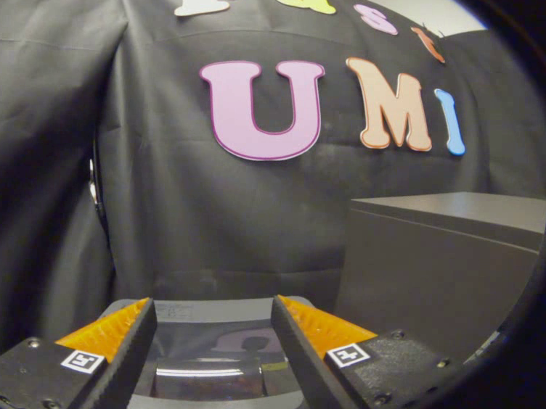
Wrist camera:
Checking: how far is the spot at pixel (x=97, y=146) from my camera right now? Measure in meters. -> Roughly 0.361 m.
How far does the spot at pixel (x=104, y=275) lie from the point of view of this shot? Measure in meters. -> Roughly 0.361 m.
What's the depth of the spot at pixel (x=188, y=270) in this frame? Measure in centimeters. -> Roughly 44.9 cm.
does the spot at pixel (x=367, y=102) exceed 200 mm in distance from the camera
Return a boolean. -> True
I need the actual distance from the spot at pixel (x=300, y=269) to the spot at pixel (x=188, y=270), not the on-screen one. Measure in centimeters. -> Roughly 24.0 cm.
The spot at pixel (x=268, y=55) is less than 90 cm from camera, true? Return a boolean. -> True
